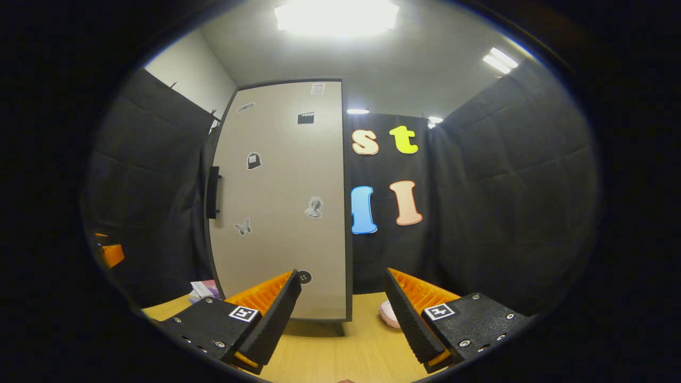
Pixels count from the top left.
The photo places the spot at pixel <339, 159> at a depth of 39.8 cm.
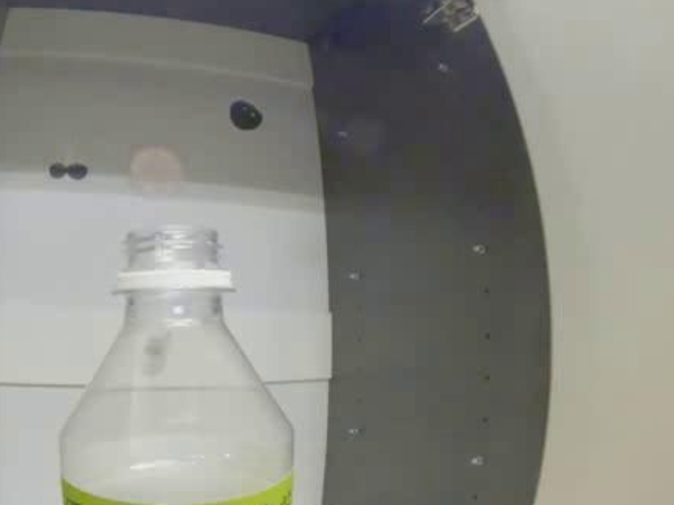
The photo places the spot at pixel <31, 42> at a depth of 41.2 cm.
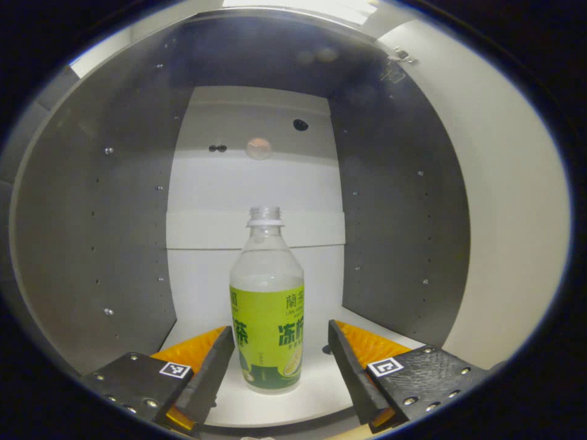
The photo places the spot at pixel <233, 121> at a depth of 36.8 cm.
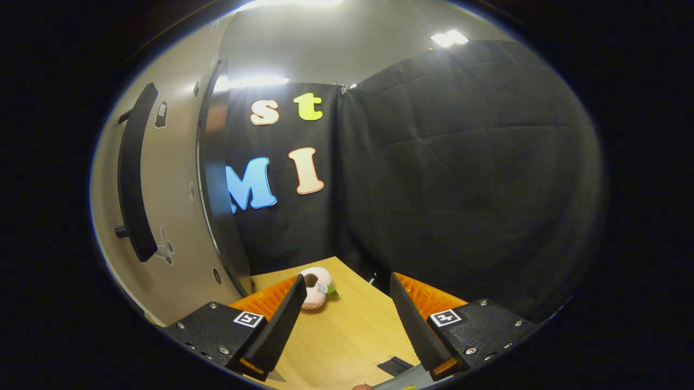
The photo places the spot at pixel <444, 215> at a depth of 60.1 cm.
